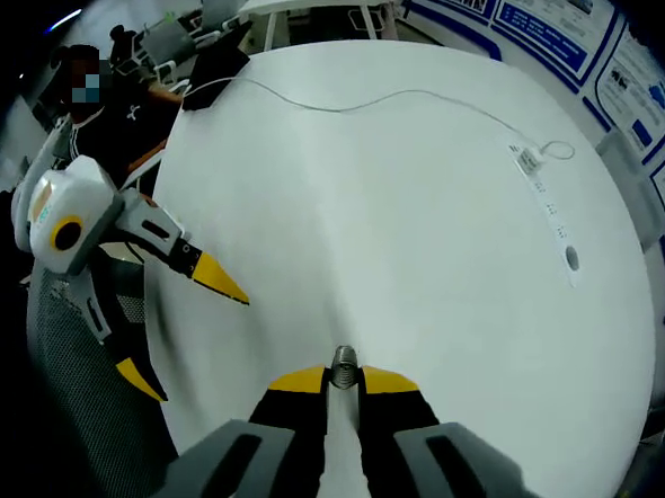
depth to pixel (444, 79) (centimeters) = 38
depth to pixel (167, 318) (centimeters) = 21
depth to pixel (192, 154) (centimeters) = 30
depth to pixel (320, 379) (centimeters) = 9
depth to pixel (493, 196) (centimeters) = 26
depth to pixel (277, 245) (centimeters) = 24
